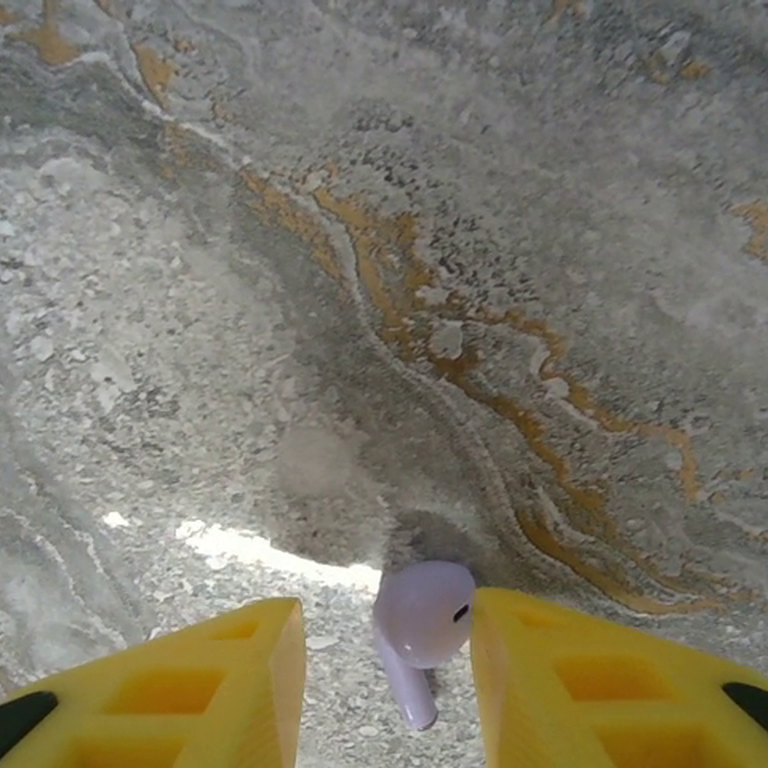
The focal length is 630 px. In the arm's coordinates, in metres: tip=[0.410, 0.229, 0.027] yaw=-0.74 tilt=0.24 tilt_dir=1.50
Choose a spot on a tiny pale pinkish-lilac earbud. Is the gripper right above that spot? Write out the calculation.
Tiny pale pinkish-lilac earbud: pixel (421, 607)
Spot straight below the gripper: (390, 604)
Gap right in the image ≈ 0.005 m
Gap up in the image ≈ 0.000 m
Image right, in the arm's axes = (cos(yaw), sin(yaw)) = (cos(-0.74), sin(-0.74)) = (0.738, -0.674)
Image up, in the arm's axes = (-sin(yaw), cos(yaw)) = (0.674, 0.738)
Move = gap right × image right + gap up × image up = 0.005 × (0.738, -0.674) + 0.000 × (0.674, 0.738) = (0.004, -0.003) m
Goal = tip + move = (0.410, 0.229) + (0.004, -0.003) = (0.414, 0.226) m
Length of the move = √(0.004² + (-0.003)²) = 0.005 m
Lined up (within 0.02 m)? 0.005 < 0.02, so yes
